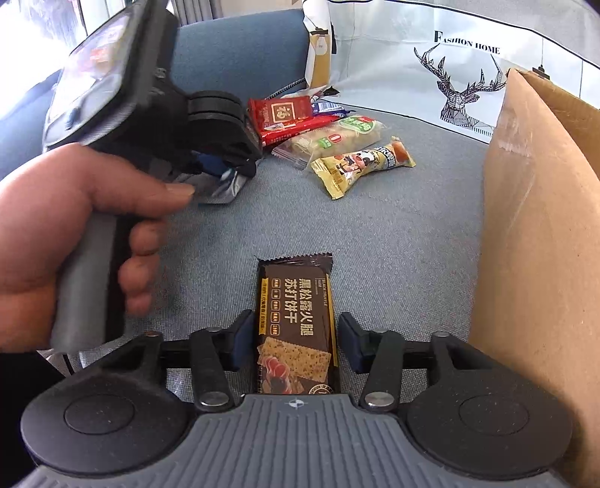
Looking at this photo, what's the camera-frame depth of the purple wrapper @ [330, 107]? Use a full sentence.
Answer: From the viewpoint of this photo, the purple wrapper @ [330, 107] is 0.343 metres away.
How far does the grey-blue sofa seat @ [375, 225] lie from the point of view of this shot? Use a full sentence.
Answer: The grey-blue sofa seat @ [375, 225] sits 0.224 metres from the camera.
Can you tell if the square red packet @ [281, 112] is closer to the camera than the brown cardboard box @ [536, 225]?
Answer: No
